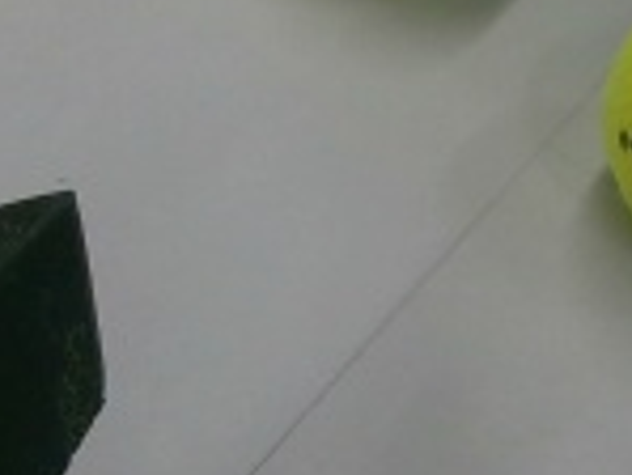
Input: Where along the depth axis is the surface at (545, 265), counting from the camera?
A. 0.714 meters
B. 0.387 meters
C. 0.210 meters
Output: C.
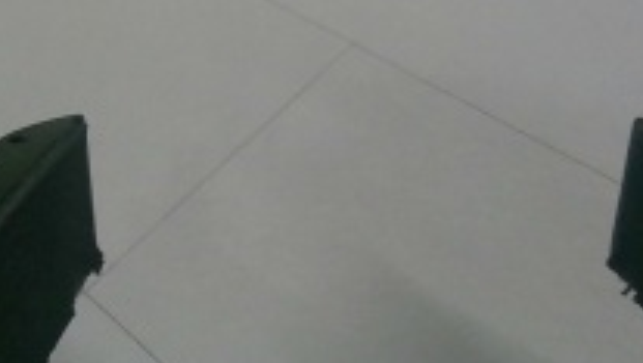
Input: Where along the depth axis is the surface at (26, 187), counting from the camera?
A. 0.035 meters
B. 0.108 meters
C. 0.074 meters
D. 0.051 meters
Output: C.
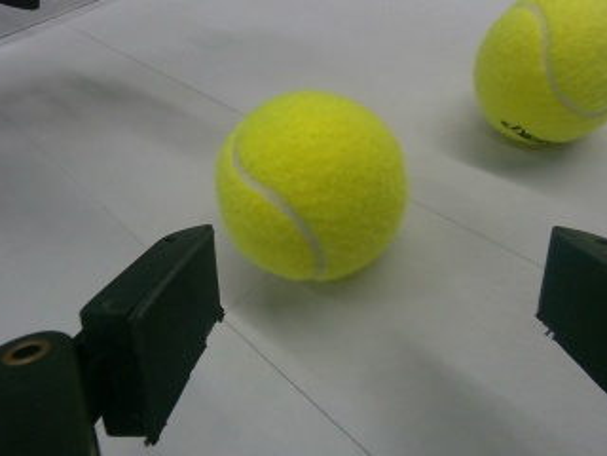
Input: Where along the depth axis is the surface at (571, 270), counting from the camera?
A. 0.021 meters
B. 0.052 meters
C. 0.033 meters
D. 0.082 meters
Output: D.
